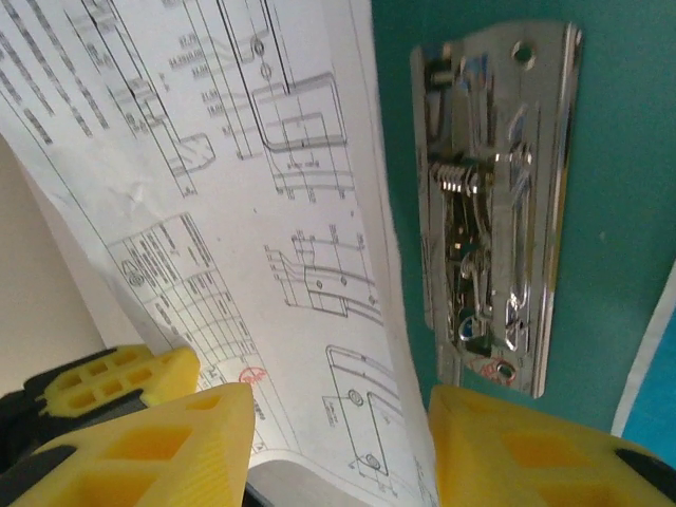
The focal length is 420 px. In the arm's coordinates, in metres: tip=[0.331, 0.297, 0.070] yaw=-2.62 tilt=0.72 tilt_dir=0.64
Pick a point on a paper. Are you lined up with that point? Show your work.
Paper: pixel (212, 192)
Where the gripper would land, going straight down: (454, 297)
Offset right in the picture ≈ -0.102 m
Offset up in the picture ≈ 0.010 m
Picture right, in the arm's axes = (cos(yaw), sin(yaw)) = (cos(-2.62), sin(-2.62)) = (-0.867, -0.498)
Picture up, in the arm's axes = (-sin(yaw), cos(yaw)) = (0.498, -0.867)
Move = offset right · picture right + offset up · picture up = -0.102 · (-0.867, -0.498) + 0.010 · (0.498, -0.867) = (0.093, 0.042) m
Goal = tip + move = (0.331, 0.297) + (0.093, 0.042) = (0.424, 0.339) m
Distance to move = √(0.093² + 0.042²) = 0.102 m
Lined up (within 0.02 m)? 0.102 ≥ 0.02, so no
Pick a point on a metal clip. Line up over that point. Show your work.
Metal clip: pixel (493, 92)
Where the gripper would land, going straight down: (454, 297)
Offset right in the picture ≈ 0.001 m
Offset up in the picture ≈ 0.060 m
Picture right, in the arm's axes = (cos(yaw), sin(yaw)) = (cos(-2.62), sin(-2.62)) = (-0.867, -0.498)
Picture up, in the arm's axes = (-sin(yaw), cos(yaw)) = (0.498, -0.867)
Move = offset right · picture right + offset up · picture up = 0.001 · (-0.867, -0.498) + 0.060 · (0.498, -0.867) = (0.029, -0.053) m
Goal = tip + move = (0.331, 0.297) + (0.029, -0.053) = (0.360, 0.244) m
Distance to move = √(0.029² + (-0.053)²) = 0.060 m
Lined up already (within 0.02 m)? 0.060 ≥ 0.02, so no
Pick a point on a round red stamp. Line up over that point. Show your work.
Round red stamp: pixel (251, 375)
Where the gripper would land, going straight down: (454, 297)
Offset right in the picture ≈ -0.095 m
Offset up in the picture ≈ -0.092 m
Picture right, in the arm's axes = (cos(yaw), sin(yaw)) = (cos(-2.62), sin(-2.62)) = (-0.867, -0.498)
Picture up, in the arm's axes = (-sin(yaw), cos(yaw)) = (0.498, -0.867)
Move = offset right · picture right + offset up · picture up = -0.095 · (-0.867, -0.498) + (-0.092) · (0.498, -0.867) = (0.037, 0.127) m
Goal = tip + move = (0.331, 0.297) + (0.037, 0.127) = (0.368, 0.424) m
Distance to move = √(0.037² + 0.127²) = 0.132 m
Lined up already (within 0.02 m)? 0.132 ≥ 0.02, so no
